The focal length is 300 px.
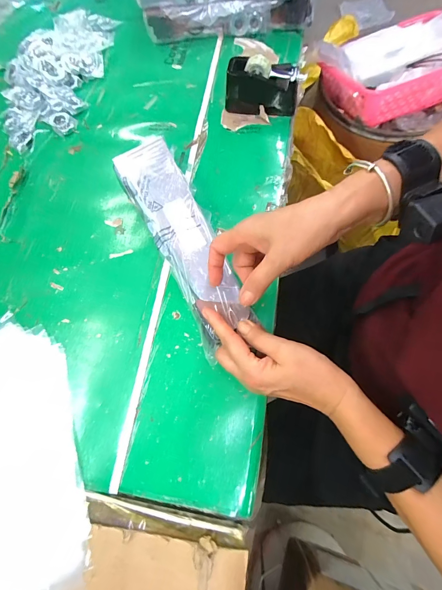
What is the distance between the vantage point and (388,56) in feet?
2.174

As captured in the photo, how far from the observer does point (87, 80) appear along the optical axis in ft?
1.809

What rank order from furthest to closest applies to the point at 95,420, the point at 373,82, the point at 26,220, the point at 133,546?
the point at 373,82 > the point at 26,220 > the point at 95,420 > the point at 133,546

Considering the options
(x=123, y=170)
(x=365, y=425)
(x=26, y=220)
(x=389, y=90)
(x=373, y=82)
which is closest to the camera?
(x=365, y=425)

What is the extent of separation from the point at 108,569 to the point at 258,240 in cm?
36.3

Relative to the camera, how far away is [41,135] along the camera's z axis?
1.679 ft

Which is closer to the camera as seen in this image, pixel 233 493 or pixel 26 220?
pixel 233 493

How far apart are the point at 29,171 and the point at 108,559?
54.6cm

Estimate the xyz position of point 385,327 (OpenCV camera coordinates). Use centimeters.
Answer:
(18.7, 3.6, 33.9)

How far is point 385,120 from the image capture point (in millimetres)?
685

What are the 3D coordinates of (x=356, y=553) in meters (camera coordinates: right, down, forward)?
(0.346, 0.657, 0.762)

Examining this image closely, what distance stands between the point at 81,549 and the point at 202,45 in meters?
0.788

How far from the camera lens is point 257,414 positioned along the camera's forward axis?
35.2 cm

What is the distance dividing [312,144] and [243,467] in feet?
2.443

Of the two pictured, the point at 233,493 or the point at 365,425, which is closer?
the point at 365,425

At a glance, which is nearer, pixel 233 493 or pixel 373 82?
pixel 233 493

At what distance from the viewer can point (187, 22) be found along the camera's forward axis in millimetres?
545

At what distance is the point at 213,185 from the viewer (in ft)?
1.546

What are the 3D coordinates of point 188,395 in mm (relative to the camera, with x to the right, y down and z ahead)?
(-39, 122, 364)

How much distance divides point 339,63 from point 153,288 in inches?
26.19

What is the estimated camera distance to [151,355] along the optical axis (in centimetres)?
38.3

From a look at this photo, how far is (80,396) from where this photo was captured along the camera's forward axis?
373mm

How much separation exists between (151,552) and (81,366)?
21.6 centimetres
